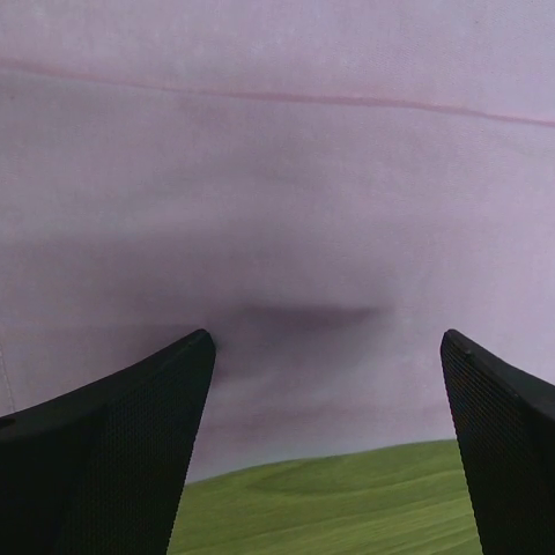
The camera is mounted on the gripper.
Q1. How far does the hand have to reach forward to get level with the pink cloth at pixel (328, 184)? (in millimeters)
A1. 40 millimeters

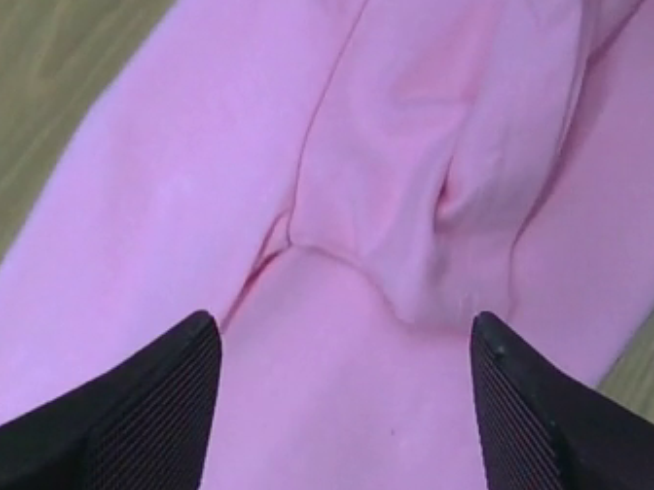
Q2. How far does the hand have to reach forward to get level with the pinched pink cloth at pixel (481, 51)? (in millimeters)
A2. 143 millimeters

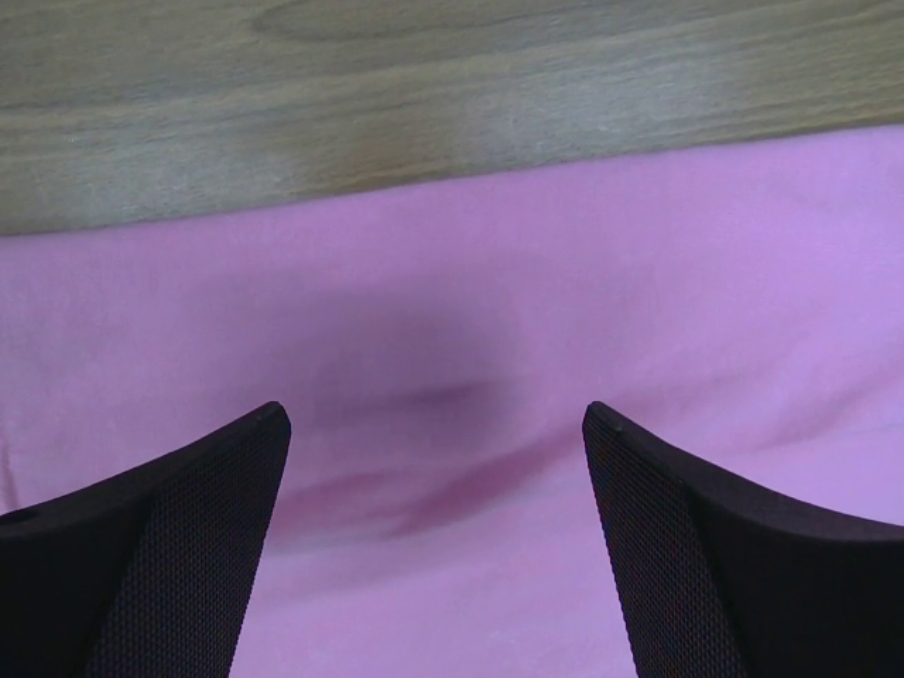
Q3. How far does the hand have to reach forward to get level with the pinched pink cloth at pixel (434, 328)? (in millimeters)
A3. 33 millimeters

